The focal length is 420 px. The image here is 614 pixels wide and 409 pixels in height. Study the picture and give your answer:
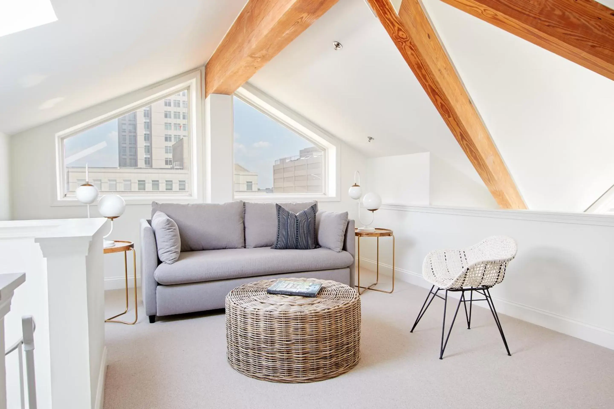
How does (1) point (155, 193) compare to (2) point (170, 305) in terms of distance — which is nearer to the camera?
(2) point (170, 305)

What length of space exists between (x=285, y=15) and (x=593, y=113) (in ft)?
7.85

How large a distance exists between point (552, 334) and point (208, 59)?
3971mm

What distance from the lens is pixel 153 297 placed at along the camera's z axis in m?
3.17

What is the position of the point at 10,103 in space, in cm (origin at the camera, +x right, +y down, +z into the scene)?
(-210, -72, 295)

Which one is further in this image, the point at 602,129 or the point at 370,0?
the point at 602,129

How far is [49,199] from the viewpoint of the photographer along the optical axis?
159 inches

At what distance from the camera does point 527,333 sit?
116 inches

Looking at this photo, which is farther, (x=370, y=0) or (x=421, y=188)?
(x=421, y=188)

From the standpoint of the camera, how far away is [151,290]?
3.17m

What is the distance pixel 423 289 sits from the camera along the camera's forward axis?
13.7ft

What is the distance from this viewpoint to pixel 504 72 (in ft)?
10.2

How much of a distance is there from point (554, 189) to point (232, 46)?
332 cm

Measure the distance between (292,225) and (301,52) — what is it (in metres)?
1.57

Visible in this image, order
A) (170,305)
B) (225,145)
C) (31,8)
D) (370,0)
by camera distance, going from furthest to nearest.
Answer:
(225,145) → (170,305) → (370,0) → (31,8)

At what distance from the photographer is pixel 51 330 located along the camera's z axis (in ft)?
4.82

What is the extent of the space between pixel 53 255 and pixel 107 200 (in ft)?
6.15

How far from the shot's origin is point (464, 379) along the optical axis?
7.39 feet

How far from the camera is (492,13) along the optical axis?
2340 millimetres

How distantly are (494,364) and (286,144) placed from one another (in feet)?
12.0

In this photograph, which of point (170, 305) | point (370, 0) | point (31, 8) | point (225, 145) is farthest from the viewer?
point (225, 145)

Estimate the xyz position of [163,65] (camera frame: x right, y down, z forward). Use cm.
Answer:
(-134, -129, 388)

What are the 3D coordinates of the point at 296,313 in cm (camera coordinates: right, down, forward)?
(-6, 58, 223)
